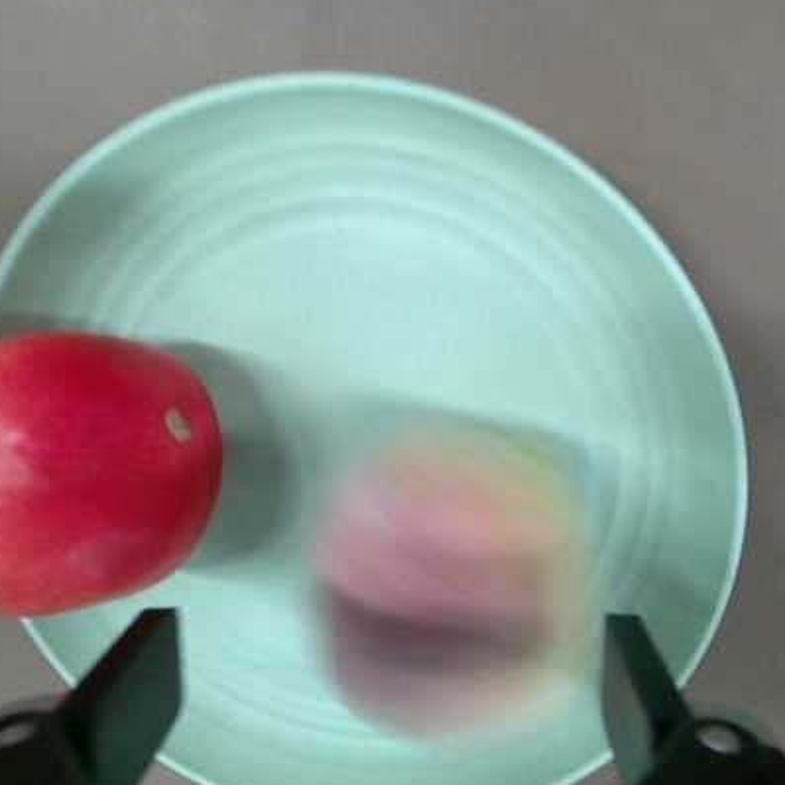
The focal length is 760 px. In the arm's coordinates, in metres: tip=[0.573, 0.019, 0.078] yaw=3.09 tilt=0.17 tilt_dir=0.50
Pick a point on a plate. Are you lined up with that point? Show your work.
Plate: pixel (364, 235)
Going straight down, the gripper lands at: (438, 517)
Error right in the picture ≈ -0.021 m
Error up in the picture ≈ 0.081 m
Picture right, in the arm's axes = (cos(yaw), sin(yaw)) = (cos(3.09), sin(3.09)) = (-0.999, 0.052)
Picture up, in the arm's axes = (-sin(yaw), cos(yaw)) = (-0.052, -0.999)
Move = error right · picture right + error up · picture up = -0.021 · (-0.999, 0.052) + 0.081 · (-0.052, -0.999) = (0.017, -0.082) m
Target = tip + move = (0.573, 0.019) + (0.017, -0.082) = (0.590, -0.063) m
Length of the move = √(0.017² + (-0.082)²) = 0.084 m
Lined up (within 0.02 m)? 0.084 ≥ 0.02, so no
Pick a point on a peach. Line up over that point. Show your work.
Peach: pixel (447, 577)
Going straight down, the gripper lands at: (438, 517)
Error right in the picture ≈ 0.003 m
Error up in the picture ≈ -0.018 m
Picture right, in the arm's axes = (cos(yaw), sin(yaw)) = (cos(3.09), sin(3.09)) = (-0.999, 0.052)
Picture up, in the arm's axes = (-sin(yaw), cos(yaw)) = (-0.052, -0.999)
Move = error right · picture right + error up · picture up = 0.003 · (-0.999, 0.052) + (-0.018) · (-0.052, -0.999) = (-0.002, 0.018) m
Target = tip + move = (0.573, 0.019) + (-0.002, 0.018) = (0.571, 0.037) m
Length of the move = √((-0.002)² + 0.018²) = 0.018 m
Lined up to begin with (within 0.02 m)? 0.018 < 0.02, so yes
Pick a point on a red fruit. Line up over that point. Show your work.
Red fruit: pixel (54, 467)
Going straight down, the gripper lands at: (438, 517)
Error right in the picture ≈ -0.077 m
Error up in the picture ≈ 0.034 m
Picture right, in the arm's axes = (cos(yaw), sin(yaw)) = (cos(3.09), sin(3.09)) = (-0.999, 0.052)
Picture up, in the arm's axes = (-sin(yaw), cos(yaw)) = (-0.052, -0.999)
Move = error right · picture right + error up · picture up = -0.077 · (-0.999, 0.052) + 0.034 · (-0.052, -0.999) = (0.075, -0.038) m
Target = tip + move = (0.573, 0.019) + (0.075, -0.038) = (0.648, -0.019) m
Length of the move = √(0.075² + (-0.038)²) = 0.084 m
Lined up to begin with (within 0.02 m)? 0.084 ≥ 0.02, so no
